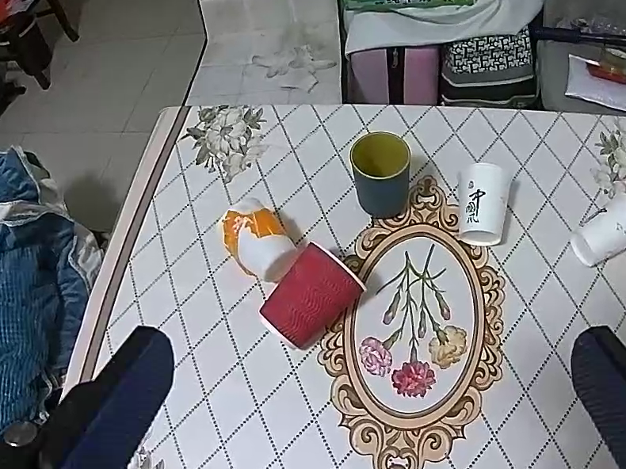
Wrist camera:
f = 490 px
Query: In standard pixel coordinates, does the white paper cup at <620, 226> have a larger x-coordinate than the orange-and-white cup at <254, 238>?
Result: yes
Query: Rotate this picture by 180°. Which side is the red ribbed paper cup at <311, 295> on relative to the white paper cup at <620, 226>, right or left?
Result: right
